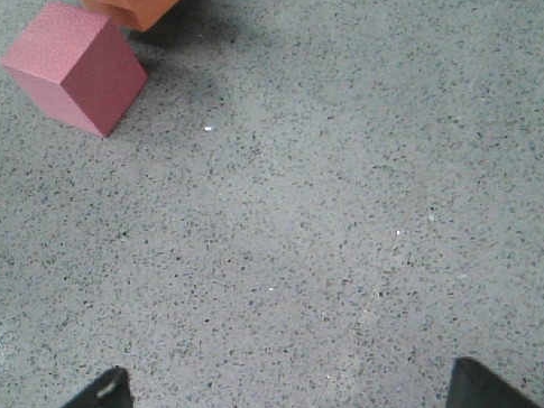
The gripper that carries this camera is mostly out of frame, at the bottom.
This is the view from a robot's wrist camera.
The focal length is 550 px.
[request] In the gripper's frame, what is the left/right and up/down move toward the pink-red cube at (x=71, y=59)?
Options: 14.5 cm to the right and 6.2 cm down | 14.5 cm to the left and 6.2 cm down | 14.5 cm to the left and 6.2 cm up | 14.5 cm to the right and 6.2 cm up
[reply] 14.5 cm to the left and 6.2 cm up
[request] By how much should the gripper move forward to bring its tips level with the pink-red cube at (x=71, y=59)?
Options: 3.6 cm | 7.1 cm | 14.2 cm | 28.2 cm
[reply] 28.2 cm
